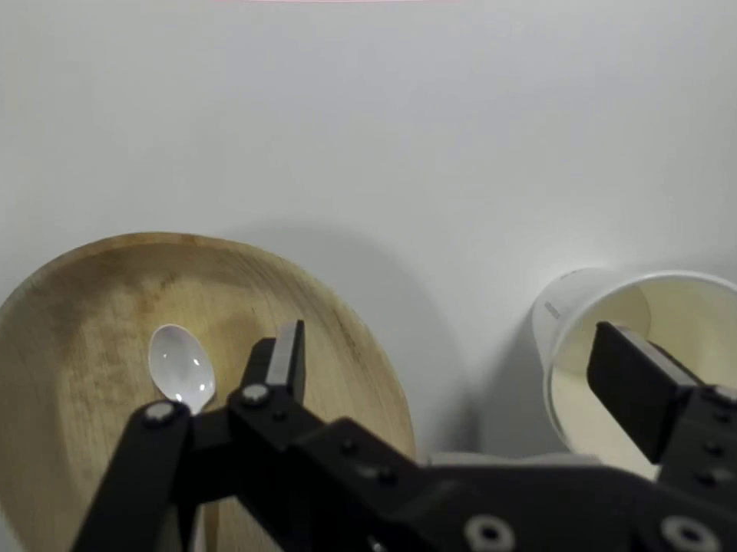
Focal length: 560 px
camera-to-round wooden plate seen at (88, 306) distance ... 0.314 metres
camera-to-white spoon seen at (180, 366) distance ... 0.308 metres
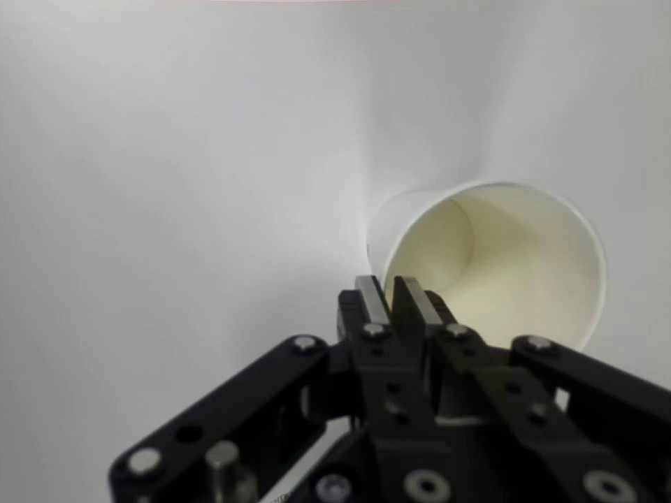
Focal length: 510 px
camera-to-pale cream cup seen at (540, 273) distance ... 0.216 metres
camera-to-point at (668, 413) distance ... 0.107 metres
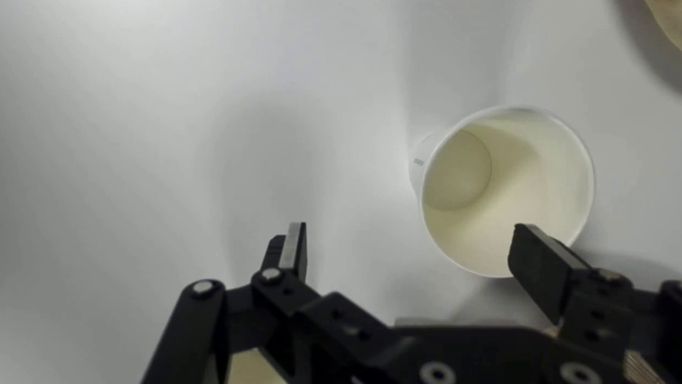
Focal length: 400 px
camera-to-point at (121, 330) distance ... 0.291 metres
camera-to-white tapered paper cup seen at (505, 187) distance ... 0.258 metres
